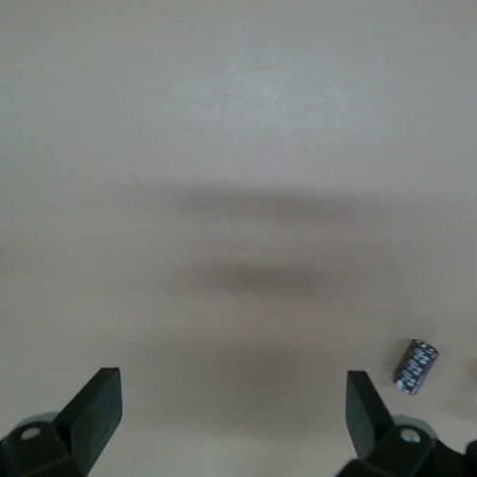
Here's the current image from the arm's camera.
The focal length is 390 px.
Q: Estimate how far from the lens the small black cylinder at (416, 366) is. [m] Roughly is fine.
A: ~0.46 m
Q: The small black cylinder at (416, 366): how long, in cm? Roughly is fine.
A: ~7 cm
